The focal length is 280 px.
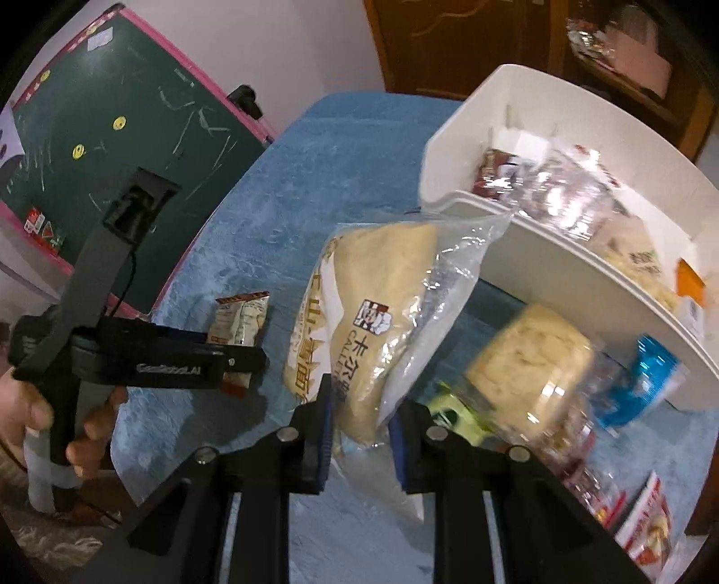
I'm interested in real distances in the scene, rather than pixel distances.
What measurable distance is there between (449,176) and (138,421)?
387 millimetres

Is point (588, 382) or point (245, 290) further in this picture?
point (245, 290)

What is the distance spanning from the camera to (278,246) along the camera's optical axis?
0.244 metres

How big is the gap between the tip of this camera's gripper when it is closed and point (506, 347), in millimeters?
85

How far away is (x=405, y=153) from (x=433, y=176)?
132mm

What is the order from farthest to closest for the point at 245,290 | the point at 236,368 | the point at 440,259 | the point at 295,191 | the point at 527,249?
the point at 295,191 → the point at 245,290 → the point at 236,368 → the point at 527,249 → the point at 440,259

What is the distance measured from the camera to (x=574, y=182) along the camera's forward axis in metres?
0.137

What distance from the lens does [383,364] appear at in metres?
0.096

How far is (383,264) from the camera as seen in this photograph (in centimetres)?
10.9

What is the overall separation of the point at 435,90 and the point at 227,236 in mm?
1426

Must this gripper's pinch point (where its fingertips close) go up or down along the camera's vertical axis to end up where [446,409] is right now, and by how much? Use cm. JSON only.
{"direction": "down", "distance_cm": 2.3}

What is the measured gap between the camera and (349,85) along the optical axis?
974mm

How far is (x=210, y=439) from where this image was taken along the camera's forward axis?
0.191 meters

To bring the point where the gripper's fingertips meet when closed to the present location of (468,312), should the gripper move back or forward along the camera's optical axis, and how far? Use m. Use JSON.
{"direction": "forward", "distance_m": 0.052}

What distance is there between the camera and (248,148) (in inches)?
20.12

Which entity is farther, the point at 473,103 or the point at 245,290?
the point at 245,290

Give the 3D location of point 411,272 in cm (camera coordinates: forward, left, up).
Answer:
(10.0, -1.9, 1.4)

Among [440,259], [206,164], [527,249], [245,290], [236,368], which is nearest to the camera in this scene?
[440,259]

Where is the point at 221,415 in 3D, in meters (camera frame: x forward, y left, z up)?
(0.197, 0.116, -0.089)

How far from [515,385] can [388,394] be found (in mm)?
80

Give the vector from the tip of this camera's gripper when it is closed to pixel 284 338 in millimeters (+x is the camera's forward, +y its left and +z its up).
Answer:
(79, 60, 14)

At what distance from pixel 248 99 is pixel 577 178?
0.625m

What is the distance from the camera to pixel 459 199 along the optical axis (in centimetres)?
12.2

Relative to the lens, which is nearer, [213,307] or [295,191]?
[213,307]

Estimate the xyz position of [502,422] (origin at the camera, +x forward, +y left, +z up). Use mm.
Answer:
(121, -74, -59)

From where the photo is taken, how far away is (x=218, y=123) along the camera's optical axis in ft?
1.427

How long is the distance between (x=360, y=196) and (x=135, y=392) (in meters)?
0.331
